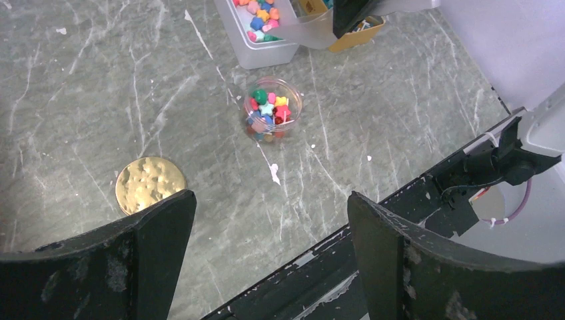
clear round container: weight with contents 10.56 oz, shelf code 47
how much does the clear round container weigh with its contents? 10.56 oz
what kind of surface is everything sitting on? it's all on a grey surface with a marble-like pattern and white veins.
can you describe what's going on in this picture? a grey marbled surface is seen from above, with a clear round container of colorful little pieces near the middle and a round gold lid-like object off to the left. at the top there's a pale bin with more colorful pieces and a cardboard-brown box, partly blocked by a robot arm or gripper. two dark gripper fingers stick in from the bottom, and there's some white and black equipment on the right.
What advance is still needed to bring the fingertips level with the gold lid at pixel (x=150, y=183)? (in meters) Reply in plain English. About 0.13 m, forward only.
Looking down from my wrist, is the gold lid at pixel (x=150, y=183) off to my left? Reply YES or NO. YES
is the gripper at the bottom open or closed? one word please open
